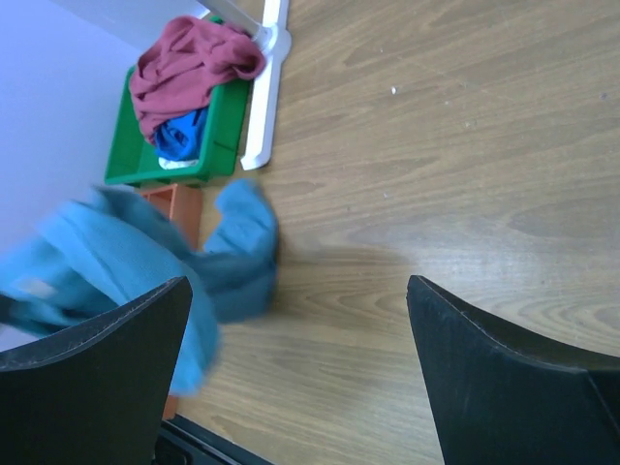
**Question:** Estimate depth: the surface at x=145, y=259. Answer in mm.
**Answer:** 246 millimeters

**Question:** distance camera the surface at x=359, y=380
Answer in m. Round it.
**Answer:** 0.37 meters

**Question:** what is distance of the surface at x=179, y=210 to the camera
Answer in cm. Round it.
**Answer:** 58 centimeters

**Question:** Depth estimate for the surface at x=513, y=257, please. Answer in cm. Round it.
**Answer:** 29 centimeters

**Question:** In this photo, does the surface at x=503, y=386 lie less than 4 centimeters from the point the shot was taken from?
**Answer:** no

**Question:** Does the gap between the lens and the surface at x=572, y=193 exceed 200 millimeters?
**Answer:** yes

